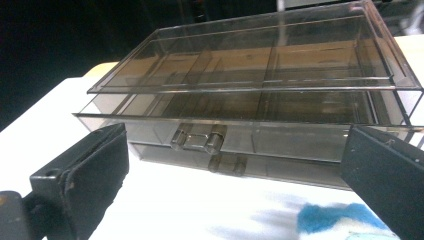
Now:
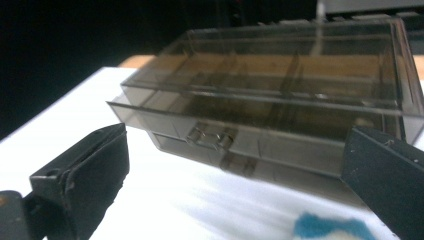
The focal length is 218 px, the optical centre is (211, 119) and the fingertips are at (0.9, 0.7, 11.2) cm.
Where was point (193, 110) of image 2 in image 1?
[173, 112]
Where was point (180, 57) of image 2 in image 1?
[150, 58]
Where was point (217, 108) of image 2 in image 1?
[198, 107]
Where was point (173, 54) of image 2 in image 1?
[142, 55]
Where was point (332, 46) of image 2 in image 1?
[306, 33]
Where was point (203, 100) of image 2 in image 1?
[182, 101]
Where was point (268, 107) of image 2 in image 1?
[254, 99]
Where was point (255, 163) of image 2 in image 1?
[245, 160]
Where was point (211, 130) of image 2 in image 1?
[197, 130]
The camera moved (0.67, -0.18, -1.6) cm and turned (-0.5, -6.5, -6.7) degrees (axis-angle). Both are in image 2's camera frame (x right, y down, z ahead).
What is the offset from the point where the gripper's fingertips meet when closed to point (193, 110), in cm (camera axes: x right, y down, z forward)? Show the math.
Match in image 1: (173, 112)
Lens distortion: small
Without the rotation = (173, 112) rotated by (0.5, 6.5, 6.7) degrees = (199, 107)
Shift in x = 199 − 193 = 6 px, too small to triangulate
Depth by eye ≈ 19.5 cm
Right of the camera = (x − centre x) × depth / focal length = (193 − 211) × 19.5 / 218 = -1.6 cm
Down from the camera = (y − centre y) × depth / focal length = (110 − 119) × 19.5 / 218 = -0.8 cm
From the fingertips = (right, down, depth) − fingertips = (-1.6, -0.8, 19.5) − (0.9, 0.7, 11.2) = (-2.5, -1.5, 8.3) cm
Is that point where the fingertips would close? no
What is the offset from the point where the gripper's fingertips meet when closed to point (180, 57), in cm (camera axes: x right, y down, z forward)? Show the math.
Match in image 1: (150, 58)
Lens distortion: small
Without the rotation = (150, 58) rotated by (0.5, 6.5, 6.7) degrees = (183, 52)
Shift in y = 52 − 57 = -5 px, too small to triangulate
Depth by eye ≈ 28.4 cm
Right of the camera = (x − centre x) × depth / focal length = (180 − 211) × 28.4 / 218 = -4.0 cm
Down from the camera = (y − centre y) × depth / focal length = (57 − 119) × 28.4 / 218 = -8.1 cm
From the fingertips = (right, down, depth) − fingertips = (-4.0, -8.1, 28.4) − (0.9, 0.7, 11.2) = (-4.9, -8.8, 17.2) cm
Is that point where the fingertips would close? no
